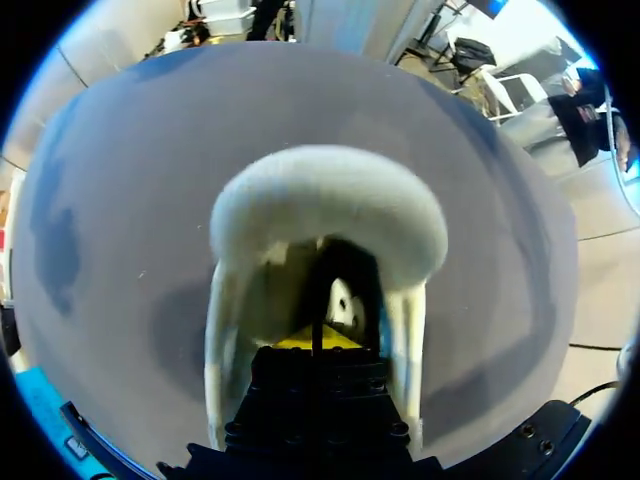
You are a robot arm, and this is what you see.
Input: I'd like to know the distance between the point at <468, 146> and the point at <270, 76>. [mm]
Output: 234
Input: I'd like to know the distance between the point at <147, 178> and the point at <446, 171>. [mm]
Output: 280
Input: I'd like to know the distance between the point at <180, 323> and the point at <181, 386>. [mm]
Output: 60
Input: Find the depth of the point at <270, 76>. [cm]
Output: 16
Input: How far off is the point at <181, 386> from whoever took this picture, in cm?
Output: 12
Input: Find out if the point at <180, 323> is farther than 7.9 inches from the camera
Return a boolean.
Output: False
